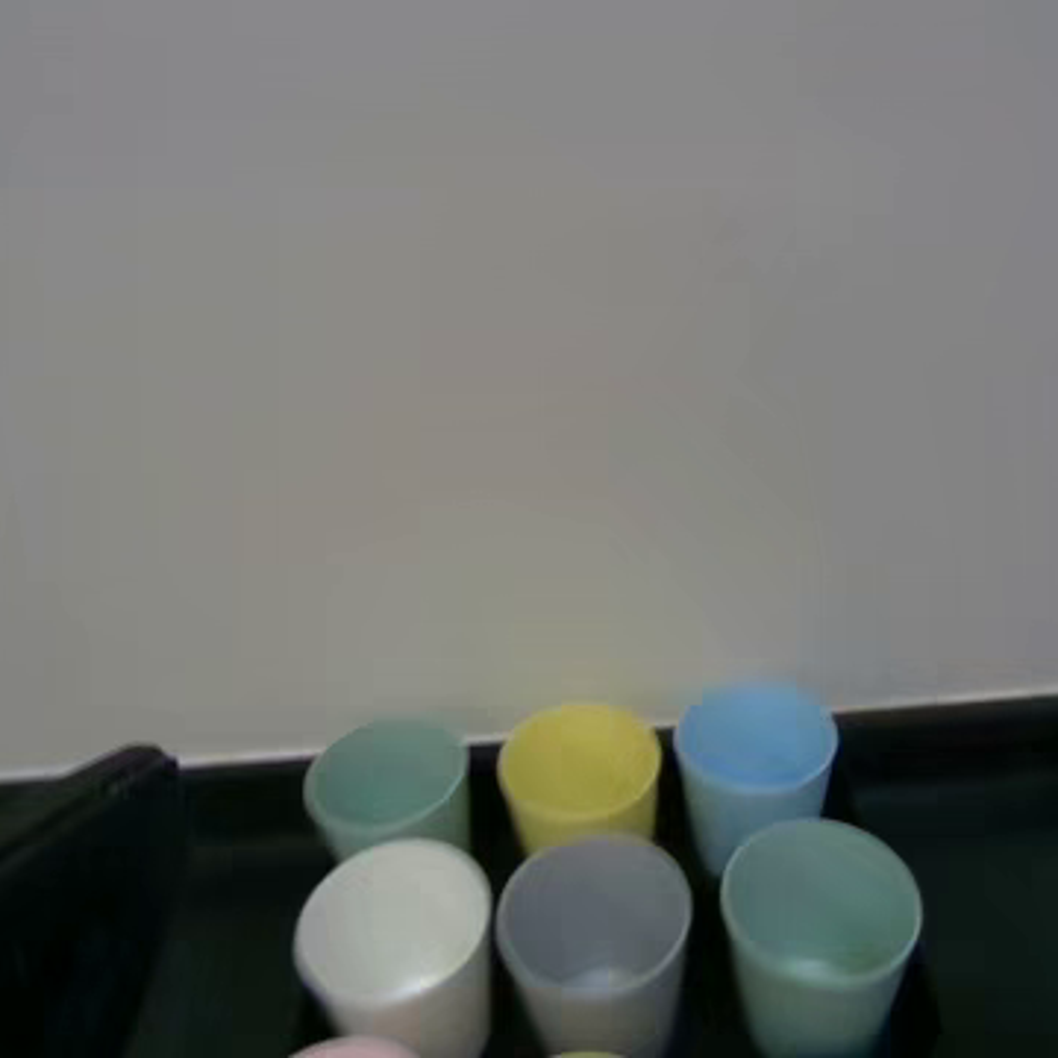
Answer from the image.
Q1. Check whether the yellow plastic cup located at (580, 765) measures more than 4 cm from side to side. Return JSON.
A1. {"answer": true}

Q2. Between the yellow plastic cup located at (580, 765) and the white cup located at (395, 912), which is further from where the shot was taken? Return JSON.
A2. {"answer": "yellow plastic cup"}

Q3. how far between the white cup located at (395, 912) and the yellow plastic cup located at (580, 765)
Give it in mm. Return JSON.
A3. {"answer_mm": 120}

